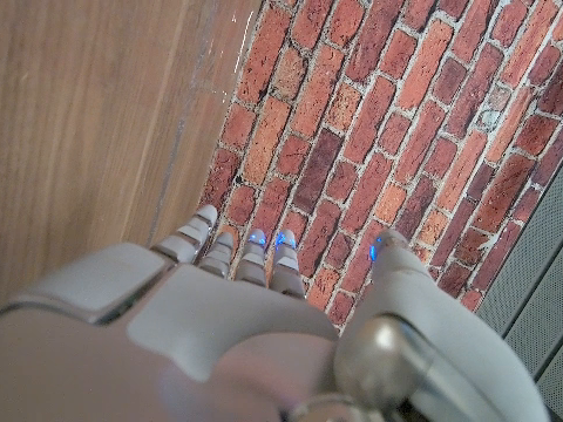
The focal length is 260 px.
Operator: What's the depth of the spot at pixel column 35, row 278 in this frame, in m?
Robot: 0.176 metres from the camera.
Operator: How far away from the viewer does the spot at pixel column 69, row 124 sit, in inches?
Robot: I'd estimate 6.4 inches.
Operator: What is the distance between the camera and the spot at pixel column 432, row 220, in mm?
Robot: Looks like 684 millimetres.
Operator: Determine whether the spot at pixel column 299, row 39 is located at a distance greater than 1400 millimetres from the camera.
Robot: no
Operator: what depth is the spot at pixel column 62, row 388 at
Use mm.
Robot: It's 44 millimetres away.
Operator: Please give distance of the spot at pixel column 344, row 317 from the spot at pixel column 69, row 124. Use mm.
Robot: Roughly 710 millimetres in a straight line.
